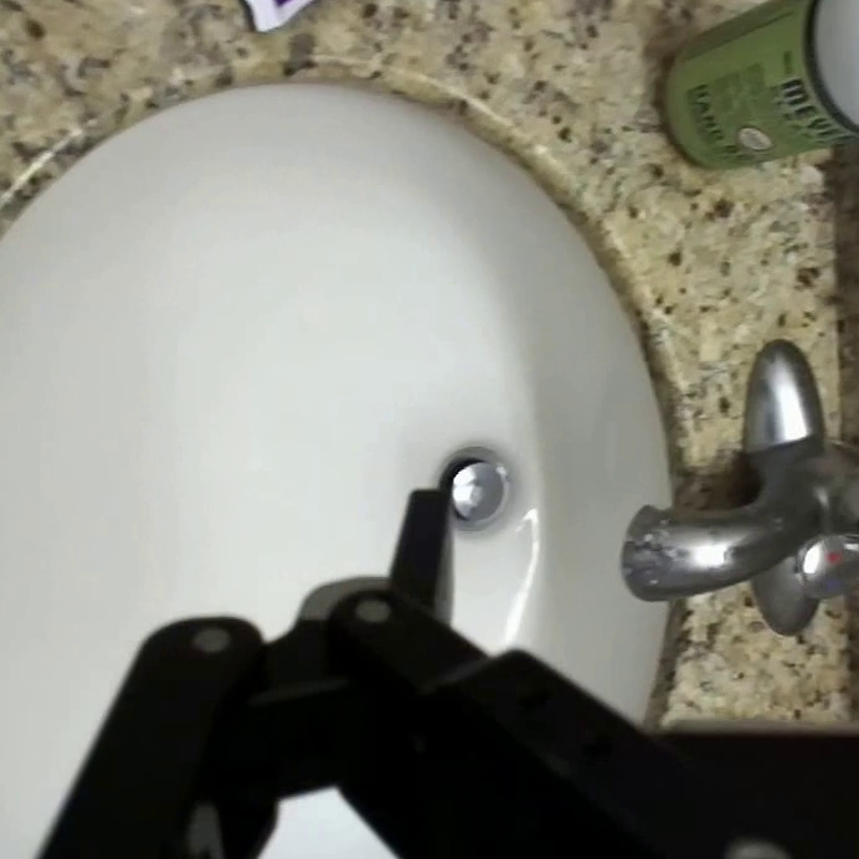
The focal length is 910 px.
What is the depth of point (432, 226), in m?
0.501
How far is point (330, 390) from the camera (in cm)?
51.7
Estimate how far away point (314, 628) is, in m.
0.118
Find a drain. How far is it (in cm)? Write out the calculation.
Location: (478, 484)
Edges: (464, 449), (491, 523)
Size in the image = √((491 − 464)² + (523 − 449)²) = 79 px
Physical size ≈ 5.1 cm
Distance from the camera = focal length × physical size ÷ size in the image = 910 × 5.1 ÷ 79 = 58.7 cm
